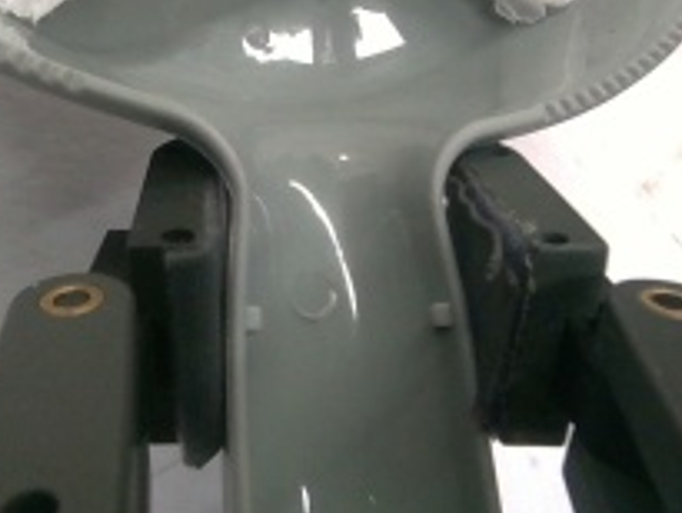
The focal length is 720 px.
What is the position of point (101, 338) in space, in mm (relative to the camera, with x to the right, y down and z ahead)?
(-23, 8, 69)

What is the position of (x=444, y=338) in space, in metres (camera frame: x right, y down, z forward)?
(0.013, 0.010, 0.091)

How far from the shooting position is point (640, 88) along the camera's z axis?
24.5 centimetres

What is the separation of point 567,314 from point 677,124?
18.8cm

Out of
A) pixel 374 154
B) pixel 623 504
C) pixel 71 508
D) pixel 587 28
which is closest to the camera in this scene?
pixel 71 508

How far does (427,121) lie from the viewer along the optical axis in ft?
0.345

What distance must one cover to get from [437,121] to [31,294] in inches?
2.40

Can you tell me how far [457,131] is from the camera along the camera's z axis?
0.102 metres

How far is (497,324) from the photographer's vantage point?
8.6 centimetres

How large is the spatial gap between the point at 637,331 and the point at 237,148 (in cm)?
5.3

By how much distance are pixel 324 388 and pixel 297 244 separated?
0.061ft

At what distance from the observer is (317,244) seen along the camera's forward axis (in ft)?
0.303

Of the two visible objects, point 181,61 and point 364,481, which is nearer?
point 364,481

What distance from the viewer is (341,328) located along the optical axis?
8.9 cm

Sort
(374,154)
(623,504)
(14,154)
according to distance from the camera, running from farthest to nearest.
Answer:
(14,154)
(374,154)
(623,504)

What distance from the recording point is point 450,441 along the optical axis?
0.279 ft

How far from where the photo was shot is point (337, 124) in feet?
0.331

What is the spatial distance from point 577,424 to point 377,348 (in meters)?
0.024

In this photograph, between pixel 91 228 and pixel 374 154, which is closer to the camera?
pixel 374 154

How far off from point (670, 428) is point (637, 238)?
15.9 cm

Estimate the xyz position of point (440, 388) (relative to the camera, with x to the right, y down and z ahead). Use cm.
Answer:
(1.2, 1.6, 8.8)

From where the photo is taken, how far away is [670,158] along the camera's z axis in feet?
0.770

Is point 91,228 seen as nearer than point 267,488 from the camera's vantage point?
No
